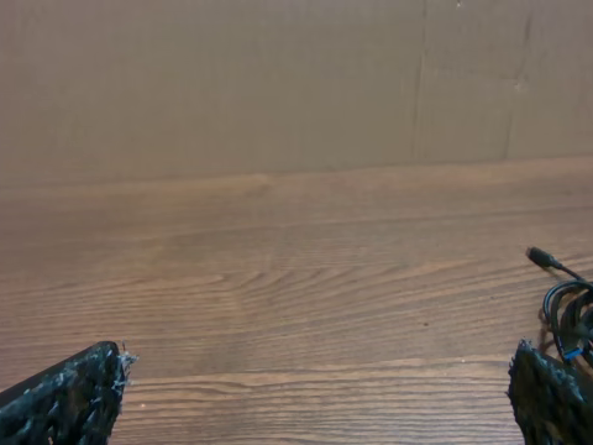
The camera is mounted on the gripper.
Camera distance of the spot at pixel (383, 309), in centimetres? 34 centimetres.
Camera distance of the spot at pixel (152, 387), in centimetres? 30 centimetres.
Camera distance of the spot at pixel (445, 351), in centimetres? 30 centimetres.
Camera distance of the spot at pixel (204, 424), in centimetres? 27 centimetres.
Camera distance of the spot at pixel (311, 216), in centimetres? 49 centimetres.
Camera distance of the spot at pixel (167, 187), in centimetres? 60 centimetres.
